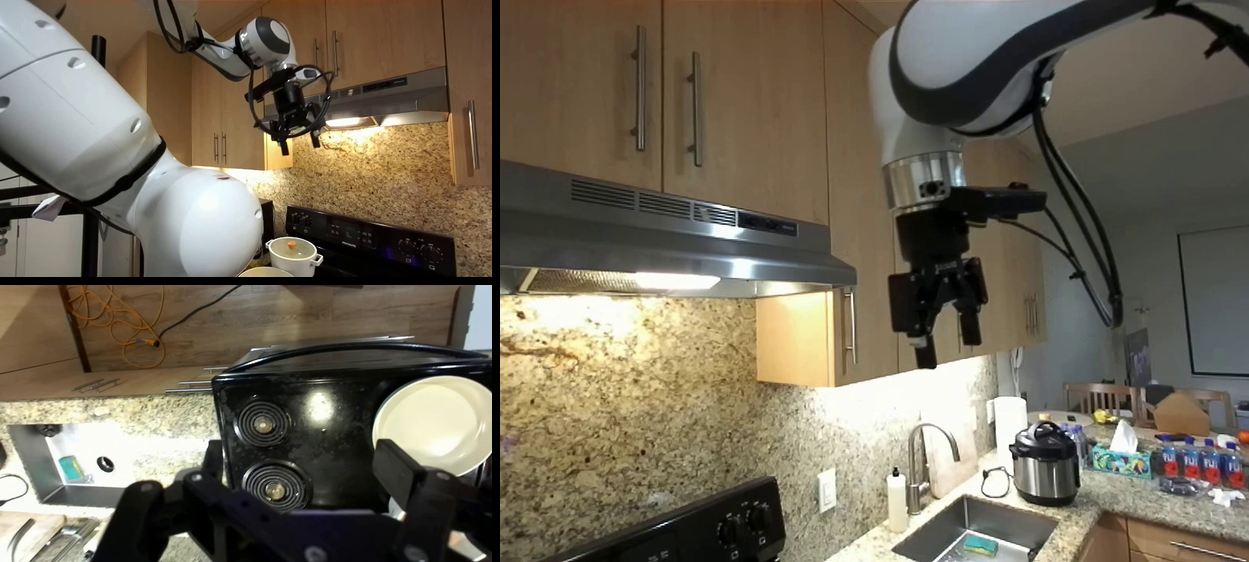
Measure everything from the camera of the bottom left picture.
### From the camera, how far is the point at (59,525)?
The depth is 1221 mm.

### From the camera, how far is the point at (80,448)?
The depth is 1176 mm.

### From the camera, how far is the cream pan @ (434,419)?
The depth is 727 mm.

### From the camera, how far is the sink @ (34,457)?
The depth is 1195 mm.

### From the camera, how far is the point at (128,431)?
The depth is 1005 mm.

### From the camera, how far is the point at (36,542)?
The depth is 1138 mm.

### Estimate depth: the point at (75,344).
Looks like 1747 mm.

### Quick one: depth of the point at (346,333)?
Around 1519 mm.

